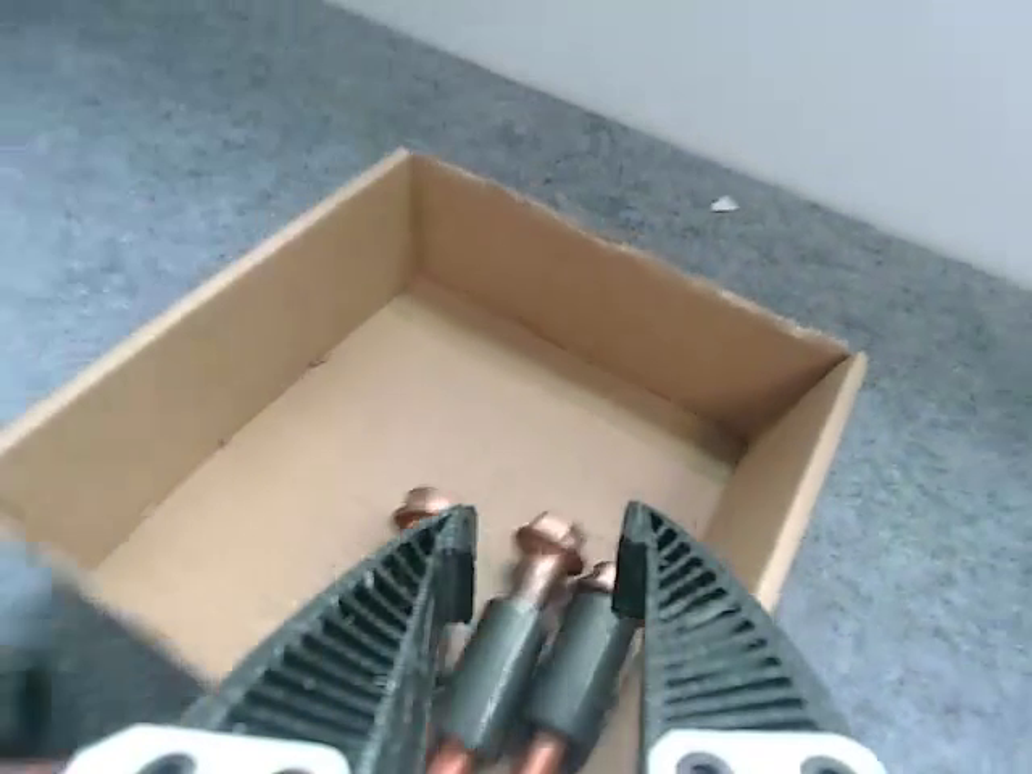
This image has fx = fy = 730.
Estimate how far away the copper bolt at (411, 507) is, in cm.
18.2
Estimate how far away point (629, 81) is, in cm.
34.0
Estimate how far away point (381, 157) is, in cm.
31.8
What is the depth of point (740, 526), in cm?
18.1
